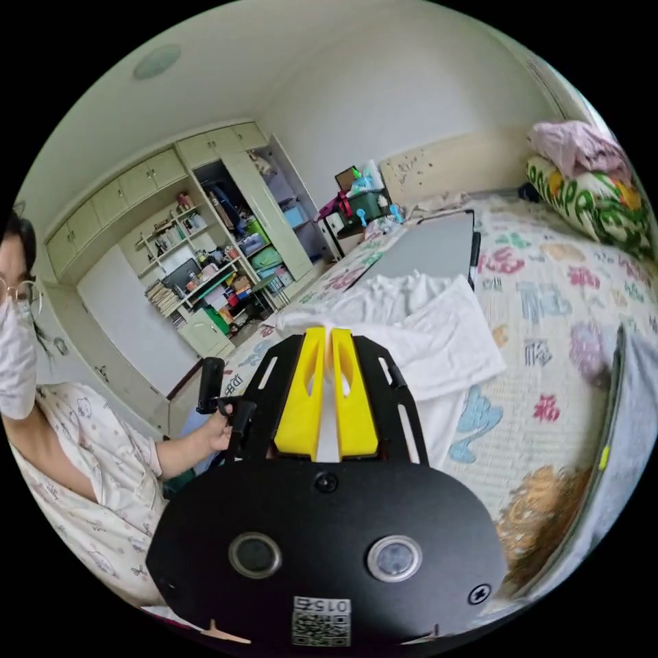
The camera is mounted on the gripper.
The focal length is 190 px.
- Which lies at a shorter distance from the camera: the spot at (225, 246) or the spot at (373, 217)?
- The spot at (373, 217), it seems.
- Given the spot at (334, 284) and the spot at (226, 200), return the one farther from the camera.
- The spot at (226, 200).
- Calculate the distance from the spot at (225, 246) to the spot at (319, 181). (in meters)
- Roughly 2.12 m in a straight line.
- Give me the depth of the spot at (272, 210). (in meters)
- That's 3.15 m.
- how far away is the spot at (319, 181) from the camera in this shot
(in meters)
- 2.88 m.
